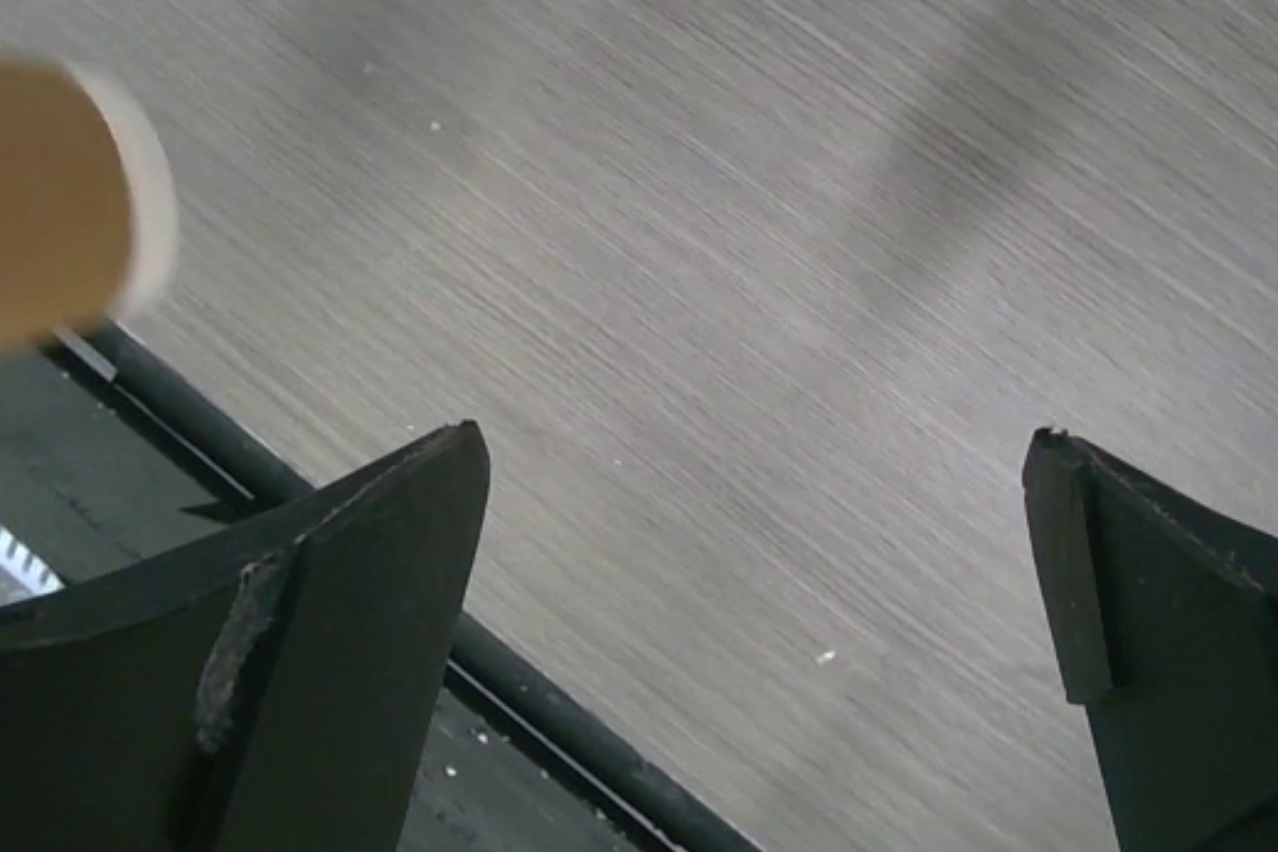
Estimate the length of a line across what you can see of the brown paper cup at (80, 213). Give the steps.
True size ≈ 6.0 cm
Edges: (80, 70), (80, 326)
Apparent size = 326 − 70 = 256 px
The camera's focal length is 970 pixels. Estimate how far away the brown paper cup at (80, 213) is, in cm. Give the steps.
Distance = focal length × true size / apparent size = 970 × 6.0 / 256 = 22.7 cm
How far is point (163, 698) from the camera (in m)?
0.072
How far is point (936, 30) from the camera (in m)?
0.305
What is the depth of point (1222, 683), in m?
0.087
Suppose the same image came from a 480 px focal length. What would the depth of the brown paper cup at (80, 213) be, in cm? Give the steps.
Distance = focal length × true size / apparent size = 480 × 6.0 / 256 = 11.2 cm
